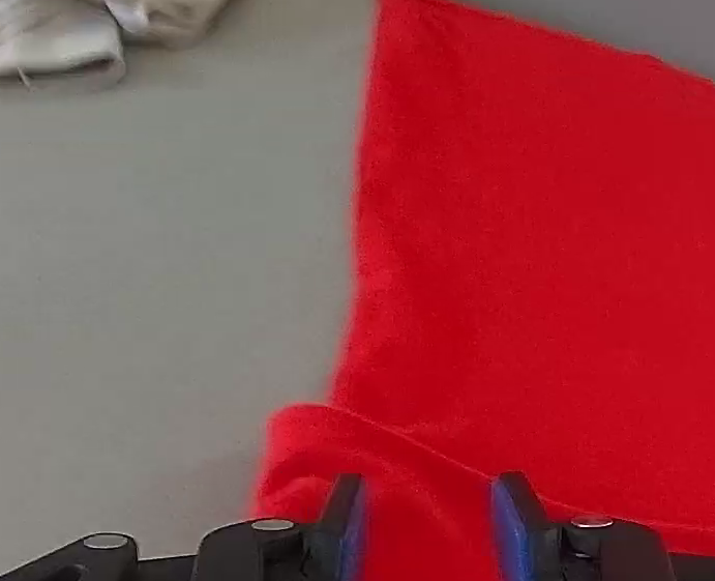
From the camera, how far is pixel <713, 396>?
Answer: About 12.1 inches.
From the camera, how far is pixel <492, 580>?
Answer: About 8.5 inches.
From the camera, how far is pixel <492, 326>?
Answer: About 12.2 inches.
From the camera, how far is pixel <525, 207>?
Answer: About 14.5 inches.
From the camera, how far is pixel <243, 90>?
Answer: About 15.3 inches.
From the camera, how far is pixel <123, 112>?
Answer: About 14.1 inches.
